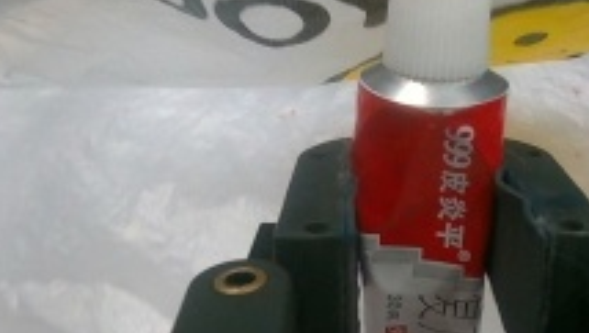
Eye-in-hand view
In this photo, of pixel (59, 243) and pixel (304, 221), the one closer to the camera is pixel (304, 221).
Checking pixel (295, 279) against pixel (367, 328), the one with less depth is pixel (295, 279).
From where the picture was taken, pixel (15, 191) is about 25.0 cm away.
The distance from pixel (150, 89) to pixel (15, 191) is 7.3 cm.
Measured from the camera, the farther of pixel (232, 326) and pixel (150, 89) is pixel (150, 89).
